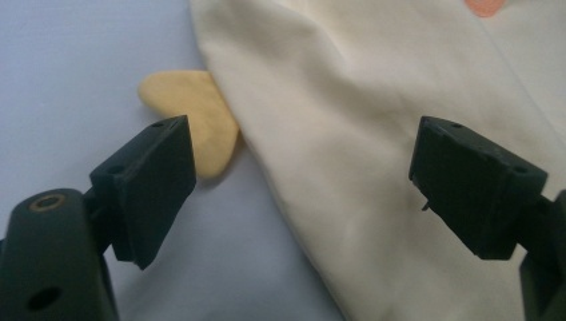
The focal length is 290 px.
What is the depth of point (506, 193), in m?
0.07
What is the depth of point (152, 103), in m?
0.11
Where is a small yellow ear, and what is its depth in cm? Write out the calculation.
Pixel: (196, 121)
Edge pixels: (164, 71), (230, 159)
Span in the image = √((230 - 164)² + (159 - 71)²) = 110 px
Real span ≈ 4.1 cm
Depth = focal length × real span / span in the image = 290 × 4.1 / 110 = 10.8 cm
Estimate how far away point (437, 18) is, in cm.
13.9
